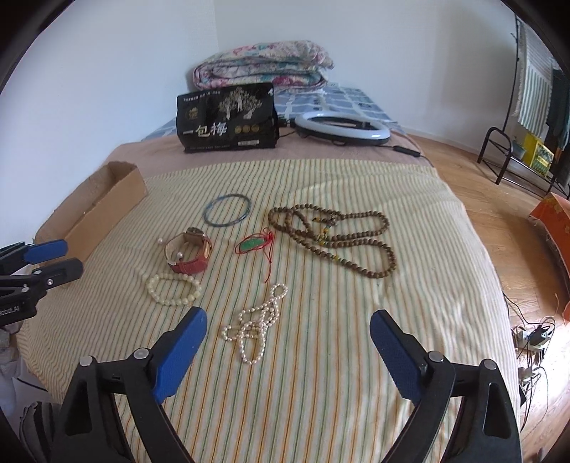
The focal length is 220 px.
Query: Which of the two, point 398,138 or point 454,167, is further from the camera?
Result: point 454,167
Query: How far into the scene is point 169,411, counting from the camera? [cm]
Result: 13.6
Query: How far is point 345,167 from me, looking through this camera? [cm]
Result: 36.6
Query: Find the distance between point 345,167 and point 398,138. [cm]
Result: 28.7
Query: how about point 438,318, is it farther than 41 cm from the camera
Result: no
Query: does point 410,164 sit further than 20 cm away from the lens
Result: yes
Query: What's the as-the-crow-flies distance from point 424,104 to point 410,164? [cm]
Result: 145.3
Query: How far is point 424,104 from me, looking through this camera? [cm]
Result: 117.4
